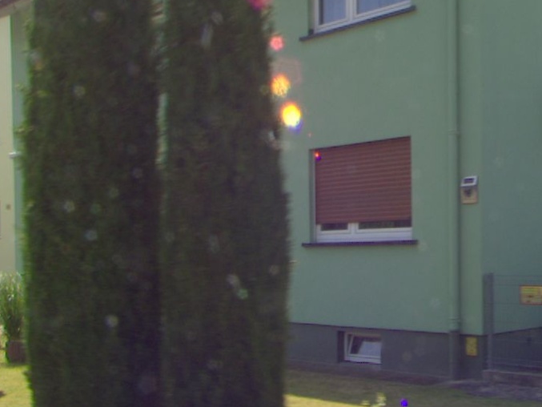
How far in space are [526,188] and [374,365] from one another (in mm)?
2918

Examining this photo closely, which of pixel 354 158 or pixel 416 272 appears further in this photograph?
pixel 354 158

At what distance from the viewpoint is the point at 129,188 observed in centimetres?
449

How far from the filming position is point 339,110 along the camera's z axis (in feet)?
34.4

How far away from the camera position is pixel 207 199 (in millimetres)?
4125

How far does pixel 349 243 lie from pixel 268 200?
6.10 metres

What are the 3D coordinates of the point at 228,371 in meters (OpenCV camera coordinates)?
(-0.22, 0.84, 4.09)

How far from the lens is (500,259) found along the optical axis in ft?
29.4

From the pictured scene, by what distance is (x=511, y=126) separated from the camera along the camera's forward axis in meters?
9.20

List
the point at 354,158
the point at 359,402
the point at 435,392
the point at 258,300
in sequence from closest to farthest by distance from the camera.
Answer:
the point at 258,300 → the point at 359,402 → the point at 435,392 → the point at 354,158

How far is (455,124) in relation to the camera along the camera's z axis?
355 inches

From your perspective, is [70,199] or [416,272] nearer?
[70,199]

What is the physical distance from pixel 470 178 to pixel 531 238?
4.25ft

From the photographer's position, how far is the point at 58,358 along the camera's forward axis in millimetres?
4286

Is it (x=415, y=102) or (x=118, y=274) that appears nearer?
(x=118, y=274)

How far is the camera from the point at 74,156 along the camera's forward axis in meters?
4.35

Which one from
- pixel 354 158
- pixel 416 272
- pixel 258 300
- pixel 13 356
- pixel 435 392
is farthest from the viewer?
pixel 13 356

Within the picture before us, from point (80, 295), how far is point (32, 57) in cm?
131

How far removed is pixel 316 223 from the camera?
35.8 feet

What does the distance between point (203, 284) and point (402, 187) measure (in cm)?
605

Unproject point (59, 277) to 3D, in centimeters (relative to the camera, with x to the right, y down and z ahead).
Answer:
(-112, 38, 432)

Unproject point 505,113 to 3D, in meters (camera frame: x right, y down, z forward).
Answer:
(2.77, -1.03, 9.17)

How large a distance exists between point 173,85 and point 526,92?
21.0 ft
